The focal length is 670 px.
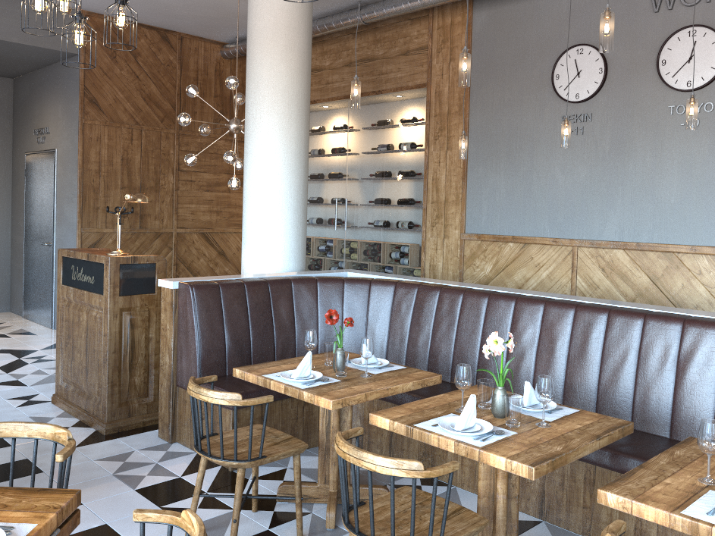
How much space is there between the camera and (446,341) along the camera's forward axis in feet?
15.8

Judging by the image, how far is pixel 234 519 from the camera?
324 centimetres

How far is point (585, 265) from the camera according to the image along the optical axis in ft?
21.1

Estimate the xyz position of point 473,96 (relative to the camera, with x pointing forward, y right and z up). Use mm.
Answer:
(7280, 1272, 1878)

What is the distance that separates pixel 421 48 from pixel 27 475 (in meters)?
5.94

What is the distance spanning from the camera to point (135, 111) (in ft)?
28.7

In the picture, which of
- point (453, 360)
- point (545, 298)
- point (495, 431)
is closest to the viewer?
point (495, 431)

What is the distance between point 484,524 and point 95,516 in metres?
2.18

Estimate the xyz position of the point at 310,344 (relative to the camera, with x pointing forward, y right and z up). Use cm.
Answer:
(392, -27, -44)

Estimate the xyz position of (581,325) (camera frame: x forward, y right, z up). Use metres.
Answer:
(4.13, 1.36, -0.35)

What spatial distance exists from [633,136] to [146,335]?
14.9ft

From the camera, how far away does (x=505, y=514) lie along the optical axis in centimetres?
304

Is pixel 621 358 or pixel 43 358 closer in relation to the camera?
pixel 621 358

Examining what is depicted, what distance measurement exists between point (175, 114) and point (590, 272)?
5.87 meters

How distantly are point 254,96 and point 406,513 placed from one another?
416 centimetres

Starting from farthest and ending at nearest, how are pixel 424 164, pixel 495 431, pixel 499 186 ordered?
pixel 424 164 > pixel 499 186 > pixel 495 431

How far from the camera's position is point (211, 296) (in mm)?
4723

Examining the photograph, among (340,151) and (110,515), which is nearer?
(110,515)

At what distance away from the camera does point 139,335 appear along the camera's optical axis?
5.10 m

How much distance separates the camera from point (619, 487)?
234 centimetres

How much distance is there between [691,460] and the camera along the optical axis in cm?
262

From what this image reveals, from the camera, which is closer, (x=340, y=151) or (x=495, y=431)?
(x=495, y=431)

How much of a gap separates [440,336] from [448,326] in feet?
0.32
